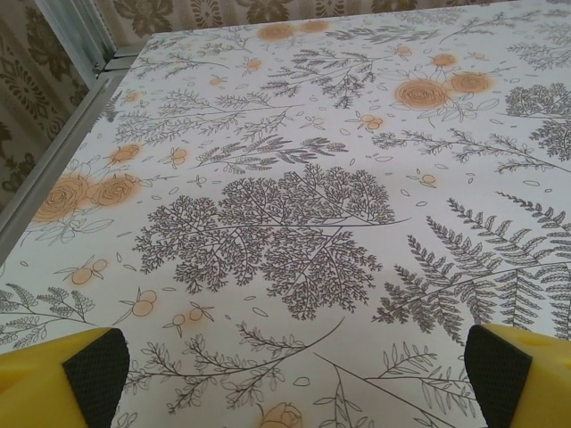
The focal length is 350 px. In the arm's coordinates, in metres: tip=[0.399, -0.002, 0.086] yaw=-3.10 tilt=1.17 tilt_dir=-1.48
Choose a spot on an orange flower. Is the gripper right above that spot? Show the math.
Orange flower: pixel (421, 94)
Going straight down, the gripper lands at: (313, 404)
Gap right in the picture ≈ 0.097 m
Gap up in the picture ≈ 0.216 m
Picture right, in the arm's axes = (cos(yaw), sin(yaw)) = (cos(-3.10), sin(-3.10)) = (-0.999, -0.042)
Picture up, in the arm's axes = (-sin(yaw), cos(yaw)) = (0.042, -0.999)
Move = gap right × picture right + gap up × picture up = 0.097 × (-0.999, -0.042) + 0.216 × (0.042, -0.999) = (-0.088, -0.220) m
Goal = tip + move = (0.399, -0.002) + (-0.088, -0.220) = (0.311, -0.222) m
Length of the move = √((-0.088)² + (-0.220)²) = 0.237 m
Lined up (within 0.02 m)? 0.237 ≥ 0.02, so no
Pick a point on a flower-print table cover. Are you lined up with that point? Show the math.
Flower-print table cover: pixel (296, 205)
Going straight down, the gripper lands at: (313, 404)
Gap right in the picture ≈ -0.004 m
Gap up in the picture ≈ 0.111 m
Picture right, in the arm's axes = (cos(yaw), sin(yaw)) = (cos(-3.10), sin(-3.10)) = (-0.999, -0.042)
Picture up, in the arm's axes = (-sin(yaw), cos(yaw)) = (0.042, -0.999)
Move = gap right × picture right + gap up × picture up = -0.004 × (-0.999, -0.042) + 0.111 × (0.042, -0.999) = (0.009, -0.111) m
Goal = tip + move = (0.399, -0.002) + (0.009, -0.111) = (0.408, -0.113) m
Length of the move = √(0.009² + (-0.111)²) = 0.111 m
Lined up (within 0.02 m)? 0.111 ≥ 0.02, so no
